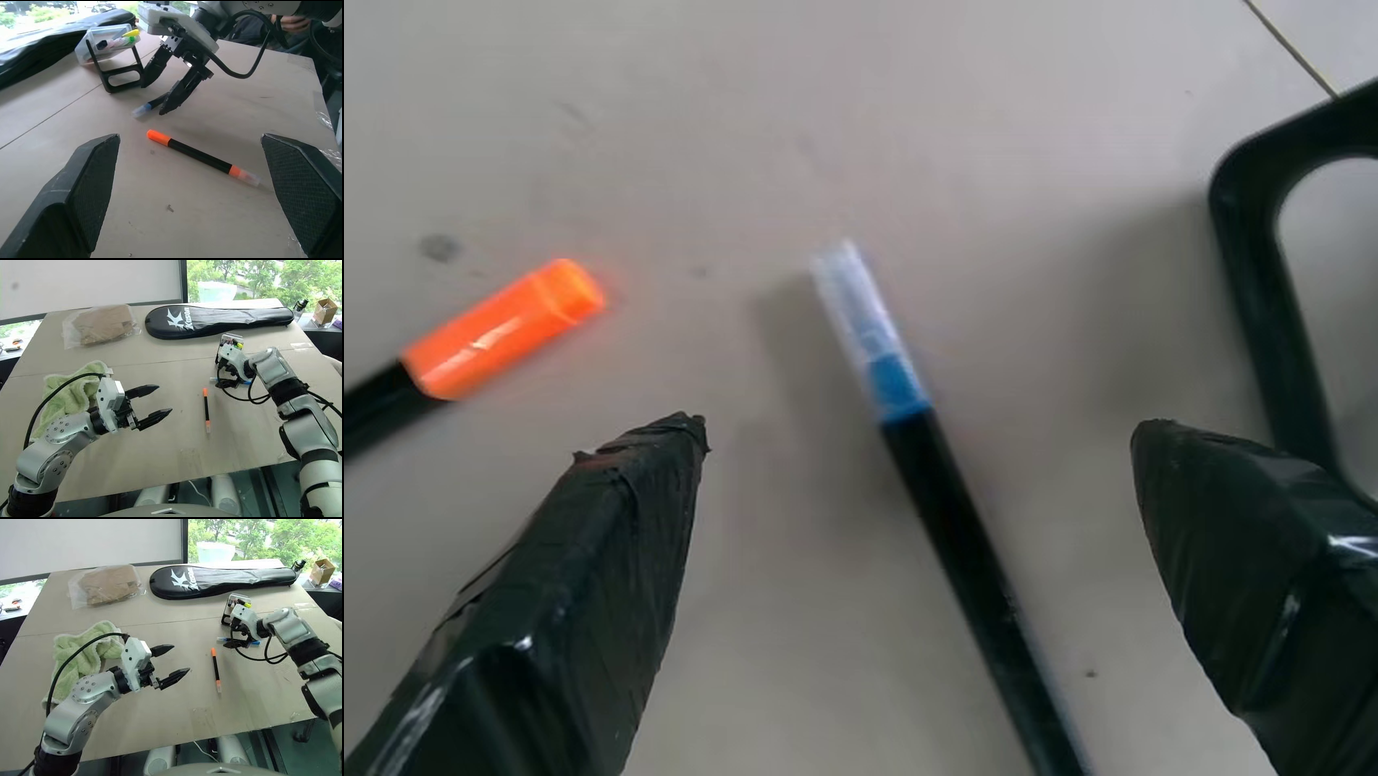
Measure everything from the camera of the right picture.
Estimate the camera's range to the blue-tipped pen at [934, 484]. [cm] The depth is 11.3 centimetres.
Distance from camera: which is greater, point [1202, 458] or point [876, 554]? That's point [876, 554].
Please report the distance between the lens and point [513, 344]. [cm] 10.8 centimetres, roughly.
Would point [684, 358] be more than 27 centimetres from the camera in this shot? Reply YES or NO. NO
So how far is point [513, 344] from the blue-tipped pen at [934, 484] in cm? Close to 7.7 centimetres.
